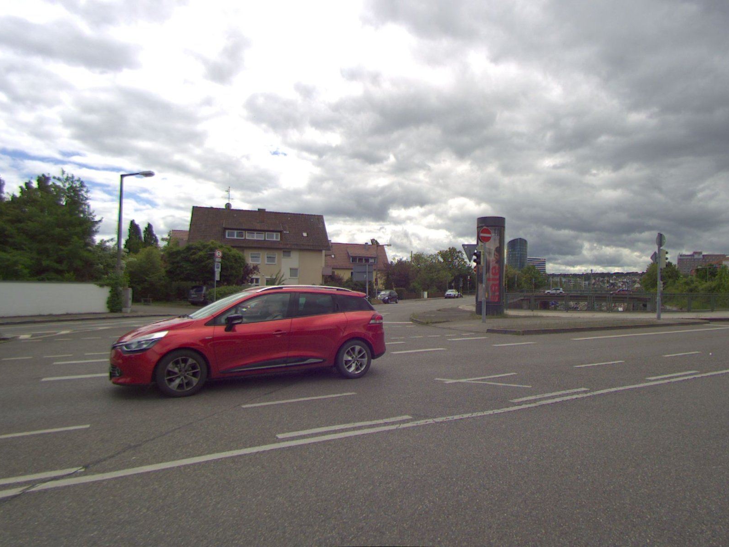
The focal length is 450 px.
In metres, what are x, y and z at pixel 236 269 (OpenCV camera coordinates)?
(-10.50, -0.31, 37.60)

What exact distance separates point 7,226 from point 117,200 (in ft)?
18.9

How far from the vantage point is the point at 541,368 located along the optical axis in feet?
25.7

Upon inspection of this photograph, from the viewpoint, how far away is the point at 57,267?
2844 cm

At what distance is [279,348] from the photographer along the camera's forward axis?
6815mm

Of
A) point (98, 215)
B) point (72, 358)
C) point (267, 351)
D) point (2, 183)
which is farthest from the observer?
point (2, 183)

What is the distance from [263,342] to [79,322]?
15.9 metres

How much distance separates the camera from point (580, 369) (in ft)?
25.4

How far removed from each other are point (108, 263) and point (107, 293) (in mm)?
1903

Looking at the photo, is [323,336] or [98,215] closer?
[323,336]

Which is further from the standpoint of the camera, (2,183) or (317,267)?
(317,267)

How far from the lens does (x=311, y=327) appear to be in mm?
7006

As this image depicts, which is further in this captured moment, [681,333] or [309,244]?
[309,244]

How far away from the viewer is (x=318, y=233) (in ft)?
190

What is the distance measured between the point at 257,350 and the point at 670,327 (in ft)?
52.7

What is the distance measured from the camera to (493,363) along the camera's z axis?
27.7 ft

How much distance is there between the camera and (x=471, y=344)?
11.6 meters

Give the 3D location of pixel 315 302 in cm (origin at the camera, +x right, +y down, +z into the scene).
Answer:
(-80, 47, 753)

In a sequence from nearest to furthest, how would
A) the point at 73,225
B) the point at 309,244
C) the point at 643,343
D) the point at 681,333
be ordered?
the point at 643,343 < the point at 681,333 < the point at 73,225 < the point at 309,244

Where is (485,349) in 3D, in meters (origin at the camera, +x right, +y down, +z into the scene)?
(2.87, 1.72, 10.43)

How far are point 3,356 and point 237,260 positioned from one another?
93.1 feet

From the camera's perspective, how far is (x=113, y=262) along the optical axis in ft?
88.8

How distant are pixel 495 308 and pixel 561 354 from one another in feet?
41.3
